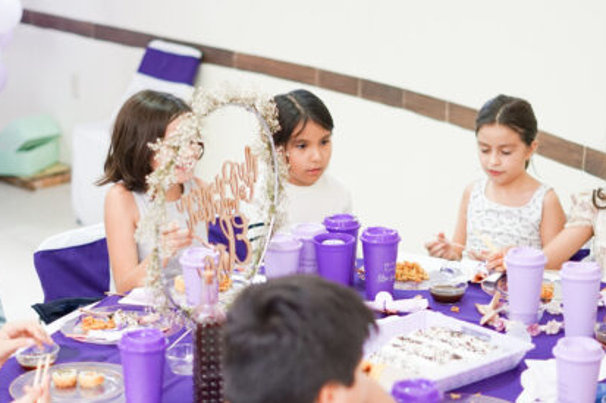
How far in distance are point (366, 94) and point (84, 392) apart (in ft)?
10.8

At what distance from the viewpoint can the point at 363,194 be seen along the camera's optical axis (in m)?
5.59

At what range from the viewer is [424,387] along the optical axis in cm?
205

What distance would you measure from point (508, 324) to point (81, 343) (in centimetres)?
97

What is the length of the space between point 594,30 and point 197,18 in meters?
2.74

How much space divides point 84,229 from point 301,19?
2.63 meters

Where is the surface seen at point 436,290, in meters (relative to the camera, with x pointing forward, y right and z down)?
(2.78, 0.33, 0.22)

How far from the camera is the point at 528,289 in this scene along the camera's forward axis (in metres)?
2.59

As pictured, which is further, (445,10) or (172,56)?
(172,56)

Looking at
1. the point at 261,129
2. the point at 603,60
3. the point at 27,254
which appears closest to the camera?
the point at 261,129

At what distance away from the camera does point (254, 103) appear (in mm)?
2685

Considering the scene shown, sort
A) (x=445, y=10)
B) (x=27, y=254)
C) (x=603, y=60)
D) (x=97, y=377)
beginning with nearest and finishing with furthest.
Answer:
1. (x=97, y=377)
2. (x=603, y=60)
3. (x=445, y=10)
4. (x=27, y=254)

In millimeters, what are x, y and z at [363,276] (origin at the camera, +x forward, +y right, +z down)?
(2982, 159, 197)

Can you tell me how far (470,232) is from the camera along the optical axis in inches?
148

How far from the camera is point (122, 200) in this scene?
3.13 metres

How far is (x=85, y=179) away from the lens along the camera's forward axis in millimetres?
6175

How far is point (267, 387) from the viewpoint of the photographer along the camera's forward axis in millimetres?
1614

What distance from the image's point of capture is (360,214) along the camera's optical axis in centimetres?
563

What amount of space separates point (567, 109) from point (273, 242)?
197 cm

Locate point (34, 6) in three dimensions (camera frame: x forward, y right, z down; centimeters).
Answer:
(760, -177, -129)

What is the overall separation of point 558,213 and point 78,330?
172 cm

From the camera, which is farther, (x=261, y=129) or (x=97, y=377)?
(x=261, y=129)

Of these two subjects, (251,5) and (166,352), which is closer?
(166,352)
